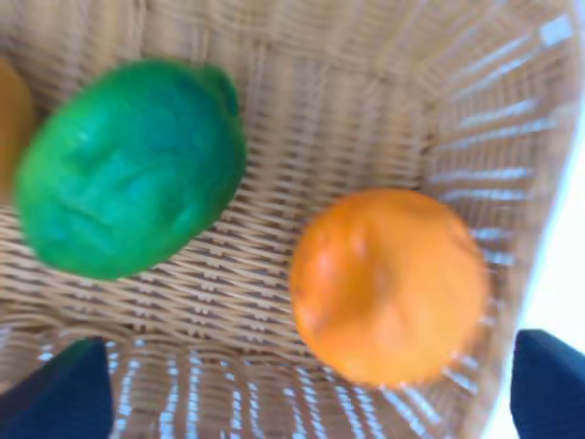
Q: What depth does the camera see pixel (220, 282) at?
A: 10.0 inches
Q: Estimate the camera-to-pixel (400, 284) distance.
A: 7.8 inches
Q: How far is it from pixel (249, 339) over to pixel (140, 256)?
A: 3.5 inches
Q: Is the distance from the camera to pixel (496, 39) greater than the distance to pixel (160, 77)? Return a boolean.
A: true
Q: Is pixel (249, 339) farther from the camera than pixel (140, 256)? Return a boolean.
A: true
